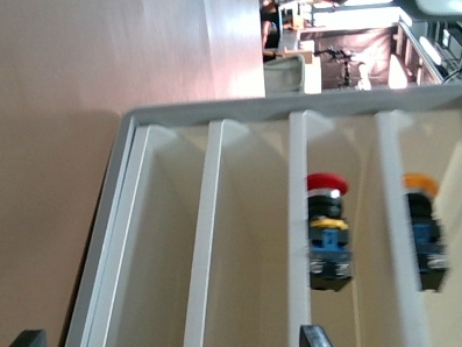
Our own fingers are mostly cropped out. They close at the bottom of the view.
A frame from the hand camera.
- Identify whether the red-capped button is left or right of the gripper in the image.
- right
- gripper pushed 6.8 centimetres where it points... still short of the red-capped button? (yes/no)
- yes
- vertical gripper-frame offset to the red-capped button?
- up: 3.9 centimetres
